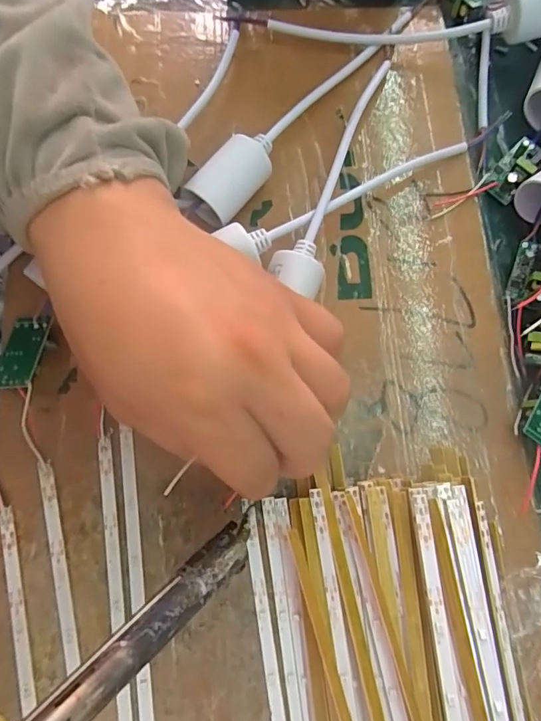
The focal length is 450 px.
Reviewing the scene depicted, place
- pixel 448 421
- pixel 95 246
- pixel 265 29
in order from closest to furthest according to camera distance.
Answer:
1. pixel 95 246
2. pixel 448 421
3. pixel 265 29

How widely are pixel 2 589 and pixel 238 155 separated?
0.24 meters

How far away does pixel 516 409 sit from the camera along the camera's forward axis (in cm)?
22.9

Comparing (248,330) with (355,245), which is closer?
(248,330)

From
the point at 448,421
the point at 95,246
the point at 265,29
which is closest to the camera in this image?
the point at 95,246

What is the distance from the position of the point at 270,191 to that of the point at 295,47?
0.10 meters

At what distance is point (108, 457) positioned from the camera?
0.23m

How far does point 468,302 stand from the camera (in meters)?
0.24

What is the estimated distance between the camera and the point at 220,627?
0.697 ft

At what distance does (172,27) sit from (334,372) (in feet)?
0.81

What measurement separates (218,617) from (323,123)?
0.27 meters

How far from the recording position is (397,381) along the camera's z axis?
23.4 centimetres

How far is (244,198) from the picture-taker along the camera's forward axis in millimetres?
252

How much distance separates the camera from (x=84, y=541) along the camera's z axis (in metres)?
0.22

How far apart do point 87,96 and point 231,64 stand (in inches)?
5.67

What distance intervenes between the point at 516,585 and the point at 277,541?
0.11m

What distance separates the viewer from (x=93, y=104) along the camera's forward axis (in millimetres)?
177

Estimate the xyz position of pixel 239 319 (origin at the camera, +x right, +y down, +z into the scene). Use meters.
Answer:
(-0.010, -0.014, 0.159)

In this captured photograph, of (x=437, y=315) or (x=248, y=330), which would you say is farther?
(x=437, y=315)

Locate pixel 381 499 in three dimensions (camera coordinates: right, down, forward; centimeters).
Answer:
(5.1, 6.3, 20.8)

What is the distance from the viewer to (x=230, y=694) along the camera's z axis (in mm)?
206

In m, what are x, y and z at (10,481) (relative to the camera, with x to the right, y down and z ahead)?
(-0.125, 0.058, 0.229)

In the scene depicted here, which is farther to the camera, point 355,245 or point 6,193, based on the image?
point 355,245
